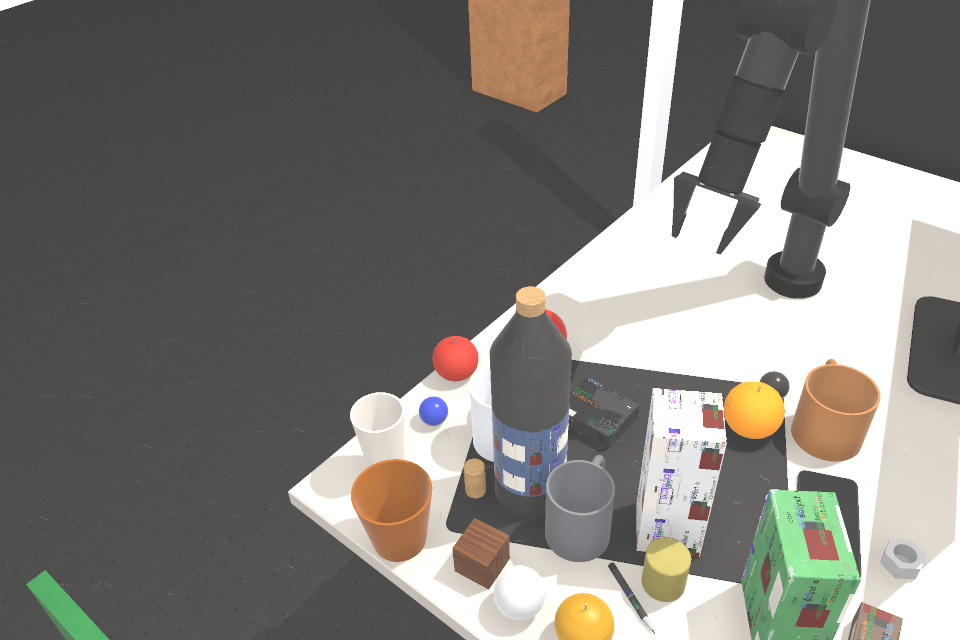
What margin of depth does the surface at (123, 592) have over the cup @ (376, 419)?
720 mm more distance.

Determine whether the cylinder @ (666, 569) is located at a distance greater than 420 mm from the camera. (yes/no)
yes

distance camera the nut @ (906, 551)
Maybe 953 mm.

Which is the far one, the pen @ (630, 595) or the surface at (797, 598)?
The pen @ (630, 595), by depth.

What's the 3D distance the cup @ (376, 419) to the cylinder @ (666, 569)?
Looks like 395 mm.

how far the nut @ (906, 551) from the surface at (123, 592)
About 1525 mm, straight-line.

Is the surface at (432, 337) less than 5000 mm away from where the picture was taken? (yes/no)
yes

